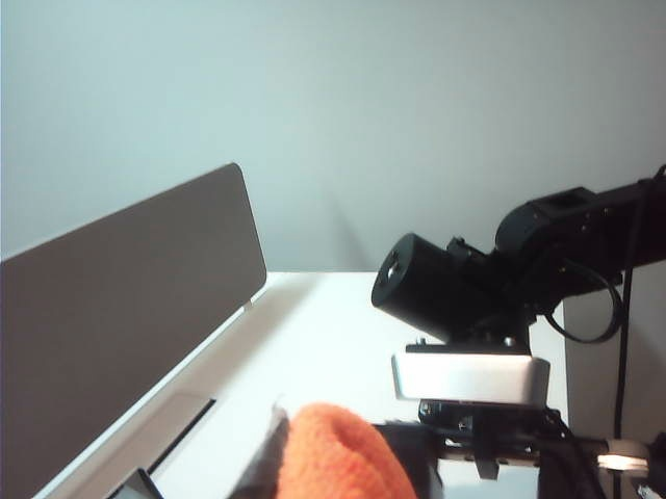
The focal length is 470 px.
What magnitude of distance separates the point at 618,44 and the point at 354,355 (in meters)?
0.884

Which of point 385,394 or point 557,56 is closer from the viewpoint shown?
point 385,394

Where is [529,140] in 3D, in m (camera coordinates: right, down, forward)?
(0.468, -0.275, 1.186)

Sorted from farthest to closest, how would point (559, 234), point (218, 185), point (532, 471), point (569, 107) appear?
point (569, 107), point (218, 185), point (532, 471), point (559, 234)

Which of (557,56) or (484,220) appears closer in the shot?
(557,56)

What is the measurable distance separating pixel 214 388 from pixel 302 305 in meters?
0.315

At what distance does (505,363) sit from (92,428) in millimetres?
744

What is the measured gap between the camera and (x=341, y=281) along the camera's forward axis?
1.212 metres

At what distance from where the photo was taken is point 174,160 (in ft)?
5.130

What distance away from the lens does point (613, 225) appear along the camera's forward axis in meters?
0.314

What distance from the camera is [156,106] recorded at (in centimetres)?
148.8

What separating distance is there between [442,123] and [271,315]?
26.01 inches

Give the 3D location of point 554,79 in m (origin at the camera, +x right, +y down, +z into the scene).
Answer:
(0.494, -0.400, 1.106)

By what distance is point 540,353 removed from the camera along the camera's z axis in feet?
2.628

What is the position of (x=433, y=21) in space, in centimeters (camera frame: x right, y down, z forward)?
(21.8, -54.7, 113.0)

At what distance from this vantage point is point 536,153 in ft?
3.918

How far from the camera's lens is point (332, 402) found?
2.540 ft

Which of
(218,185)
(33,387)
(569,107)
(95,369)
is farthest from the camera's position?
(569,107)

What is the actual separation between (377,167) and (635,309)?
2.651 ft

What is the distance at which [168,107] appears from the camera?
1479 mm

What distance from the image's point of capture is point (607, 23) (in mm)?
1024

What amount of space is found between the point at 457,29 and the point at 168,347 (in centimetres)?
95.6

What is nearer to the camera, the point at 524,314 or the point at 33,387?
the point at 524,314
